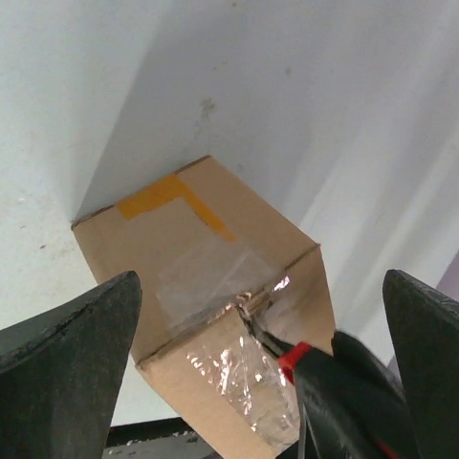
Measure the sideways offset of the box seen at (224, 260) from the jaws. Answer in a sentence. Seen from the wrist camera, the box is offset from the fingertips by 0.7 inches to the left.
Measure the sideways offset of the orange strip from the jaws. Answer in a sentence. Seen from the wrist camera, the orange strip is offset from the fingertips by 2.3 inches to the left.
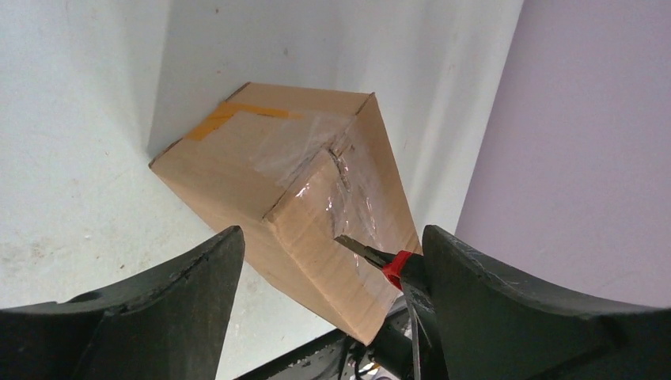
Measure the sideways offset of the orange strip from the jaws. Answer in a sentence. Seen from the wrist camera, the orange strip is offset from the fingertips by 3.0 inches to the left.
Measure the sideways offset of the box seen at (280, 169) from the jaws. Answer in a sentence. Seen from the wrist camera, the box is offset from the fingertips by 1.1 inches to the left.
